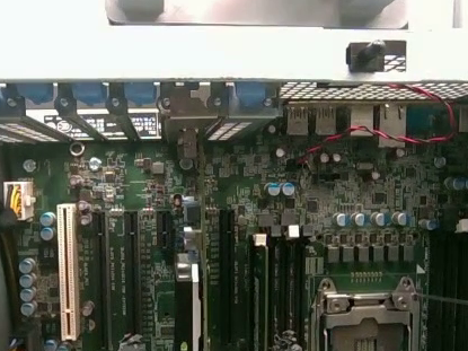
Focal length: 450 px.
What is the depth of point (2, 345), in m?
0.28
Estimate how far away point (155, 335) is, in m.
0.30
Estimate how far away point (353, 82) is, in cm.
14.4
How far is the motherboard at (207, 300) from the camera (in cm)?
30.2
